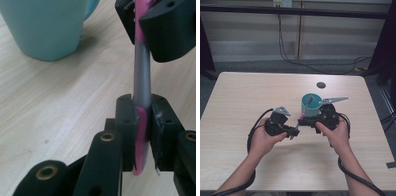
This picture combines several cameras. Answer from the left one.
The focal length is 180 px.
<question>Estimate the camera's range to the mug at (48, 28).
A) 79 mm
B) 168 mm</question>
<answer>B</answer>
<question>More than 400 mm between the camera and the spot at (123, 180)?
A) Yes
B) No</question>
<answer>B</answer>
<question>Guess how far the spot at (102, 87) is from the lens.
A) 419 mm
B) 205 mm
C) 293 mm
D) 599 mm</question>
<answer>B</answer>
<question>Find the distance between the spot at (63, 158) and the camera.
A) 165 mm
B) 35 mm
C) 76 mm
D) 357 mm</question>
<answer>A</answer>
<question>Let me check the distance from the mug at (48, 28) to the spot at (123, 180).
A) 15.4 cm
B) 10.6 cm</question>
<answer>A</answer>
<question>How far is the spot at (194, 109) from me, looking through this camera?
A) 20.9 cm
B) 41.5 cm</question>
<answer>A</answer>
